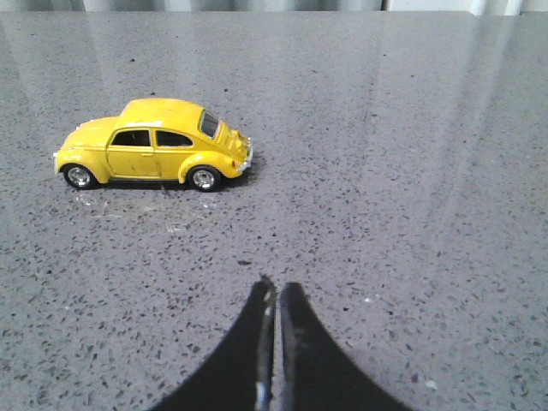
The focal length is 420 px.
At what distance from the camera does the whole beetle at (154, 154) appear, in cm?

22.8 centimetres

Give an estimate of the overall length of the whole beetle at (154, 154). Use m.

0.107 metres

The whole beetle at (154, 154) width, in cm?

4.8 centimetres

